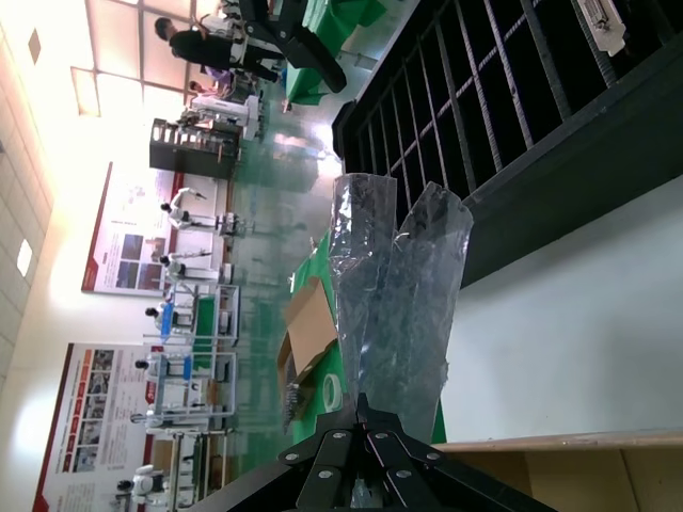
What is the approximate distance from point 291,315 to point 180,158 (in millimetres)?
7262

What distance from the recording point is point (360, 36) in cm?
180.7

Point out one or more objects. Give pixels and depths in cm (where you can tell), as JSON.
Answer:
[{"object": "bag", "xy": [400, 293]}, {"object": "black container", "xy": [502, 128], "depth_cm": 42.8}]

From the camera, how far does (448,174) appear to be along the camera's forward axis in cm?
48.7

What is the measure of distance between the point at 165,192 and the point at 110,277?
1.870 metres

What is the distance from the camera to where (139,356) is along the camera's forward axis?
700.4 cm

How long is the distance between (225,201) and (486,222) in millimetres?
8259

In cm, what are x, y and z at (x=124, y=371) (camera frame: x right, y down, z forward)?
(-354.4, 194.9, 687.6)

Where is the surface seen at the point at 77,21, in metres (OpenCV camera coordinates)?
(-4.016, -3.571, 6.365)

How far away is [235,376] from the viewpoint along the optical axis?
6437 millimetres

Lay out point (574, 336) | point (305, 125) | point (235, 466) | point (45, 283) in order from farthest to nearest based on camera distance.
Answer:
point (45, 283) → point (235, 466) → point (305, 125) → point (574, 336)

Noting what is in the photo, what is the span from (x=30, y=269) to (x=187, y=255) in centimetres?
257.9

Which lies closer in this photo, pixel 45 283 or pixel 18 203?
pixel 18 203

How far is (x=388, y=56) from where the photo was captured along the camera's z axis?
0.608 meters

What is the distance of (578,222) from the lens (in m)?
0.442

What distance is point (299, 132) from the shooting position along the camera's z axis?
4.606 m

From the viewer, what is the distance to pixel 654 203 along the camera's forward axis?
0.384m

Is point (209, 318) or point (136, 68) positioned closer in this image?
point (209, 318)
